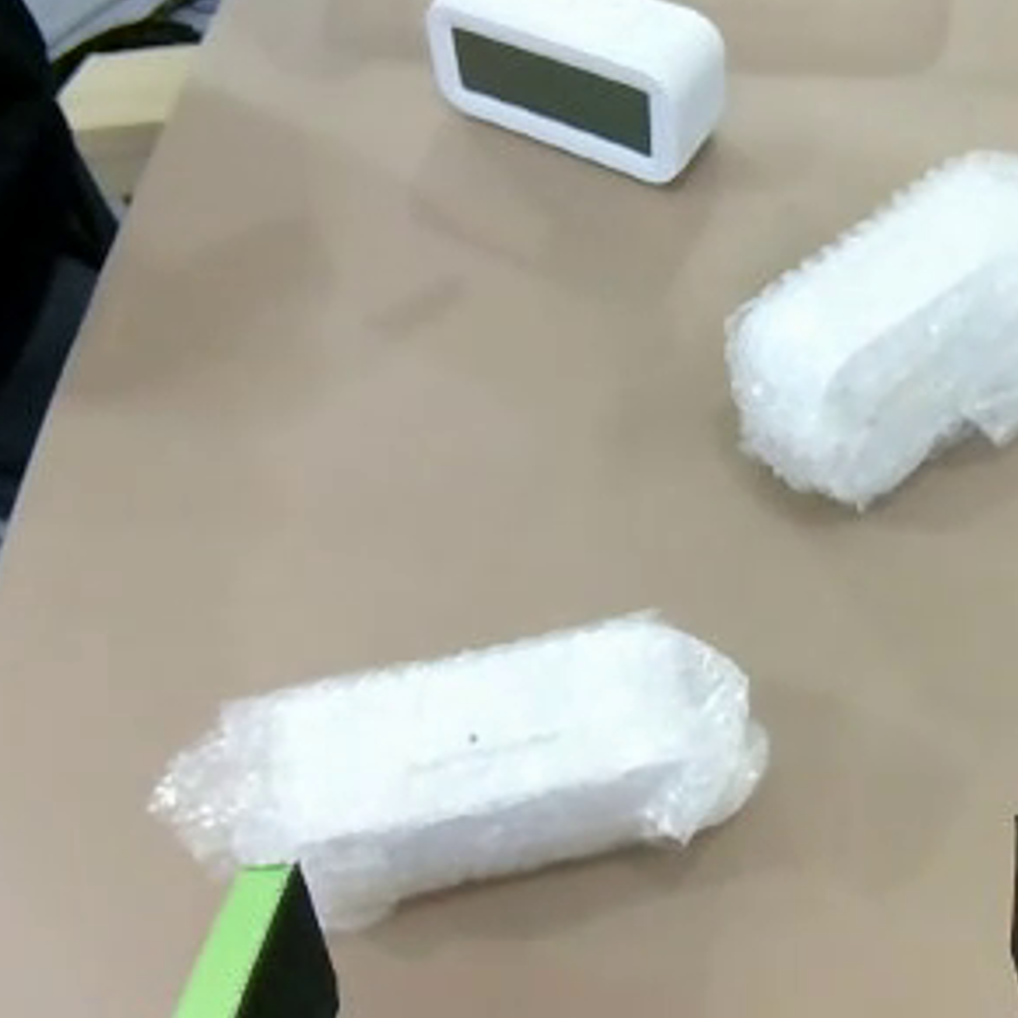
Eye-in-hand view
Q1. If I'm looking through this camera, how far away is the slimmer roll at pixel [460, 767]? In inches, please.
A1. about 14.6 in

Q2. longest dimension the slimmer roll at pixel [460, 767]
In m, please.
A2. about 0.173 m

